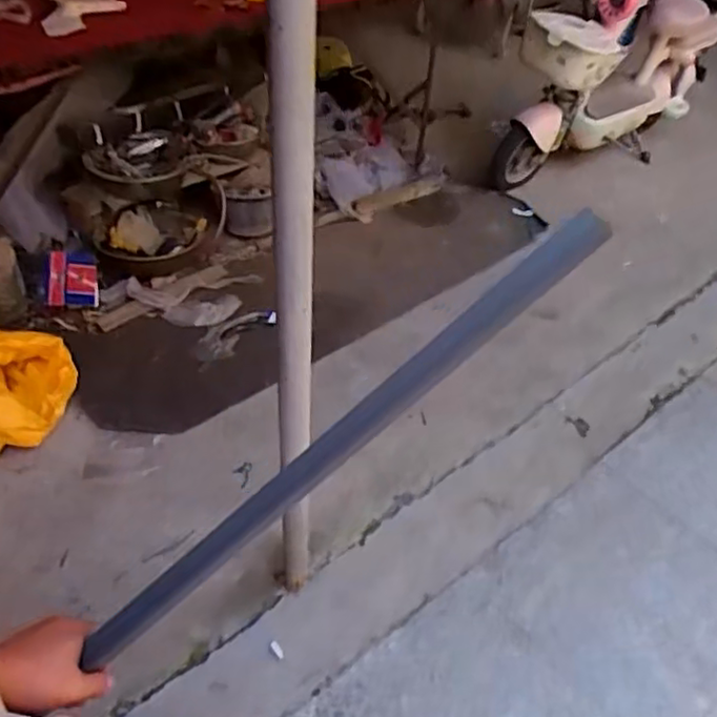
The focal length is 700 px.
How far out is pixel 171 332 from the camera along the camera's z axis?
7.714 ft

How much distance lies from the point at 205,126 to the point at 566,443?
5.551 feet

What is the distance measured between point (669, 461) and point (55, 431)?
179.0 cm

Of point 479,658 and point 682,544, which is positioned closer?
point 479,658

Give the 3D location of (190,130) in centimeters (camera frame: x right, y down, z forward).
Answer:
(-61.4, -83.4, 257.9)

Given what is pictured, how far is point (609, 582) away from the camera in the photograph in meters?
1.81

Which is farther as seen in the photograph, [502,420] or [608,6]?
[608,6]

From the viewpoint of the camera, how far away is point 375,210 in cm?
281.3

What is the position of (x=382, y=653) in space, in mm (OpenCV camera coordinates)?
(55, 691, 1649)

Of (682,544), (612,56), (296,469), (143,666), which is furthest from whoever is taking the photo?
(612,56)

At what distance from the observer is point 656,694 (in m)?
1.61

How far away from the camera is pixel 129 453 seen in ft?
6.49

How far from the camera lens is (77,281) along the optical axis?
239.6 centimetres

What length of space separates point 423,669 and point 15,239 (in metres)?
1.89

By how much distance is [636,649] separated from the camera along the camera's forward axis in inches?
66.74

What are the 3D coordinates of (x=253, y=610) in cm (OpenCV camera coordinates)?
(-24.8, 59.7, 166.8)

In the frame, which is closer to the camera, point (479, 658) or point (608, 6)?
point (479, 658)

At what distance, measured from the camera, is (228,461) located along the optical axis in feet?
6.41

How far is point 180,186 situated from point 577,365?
1.52 metres

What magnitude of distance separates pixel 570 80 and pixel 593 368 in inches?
40.15

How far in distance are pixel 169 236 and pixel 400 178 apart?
37.32 inches

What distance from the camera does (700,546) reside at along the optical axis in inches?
75.59

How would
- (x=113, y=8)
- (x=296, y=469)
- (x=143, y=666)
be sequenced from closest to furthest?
(x=296, y=469) < (x=143, y=666) < (x=113, y=8)
